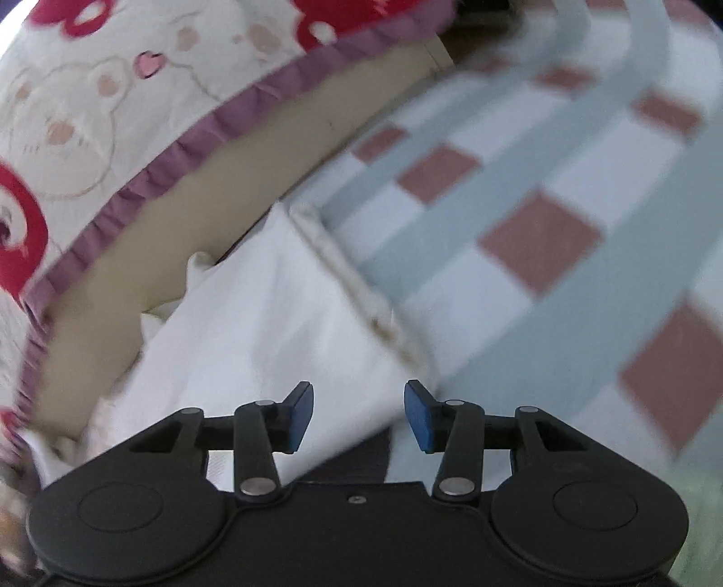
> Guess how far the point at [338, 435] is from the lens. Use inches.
~6.4 inches
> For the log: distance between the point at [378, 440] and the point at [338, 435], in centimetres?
~2.2 centimetres
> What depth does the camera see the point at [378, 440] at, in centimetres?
~16.7 centimetres
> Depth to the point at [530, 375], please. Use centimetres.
~15.1 centimetres
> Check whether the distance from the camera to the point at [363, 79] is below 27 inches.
Yes
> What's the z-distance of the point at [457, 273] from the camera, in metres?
~0.211 metres
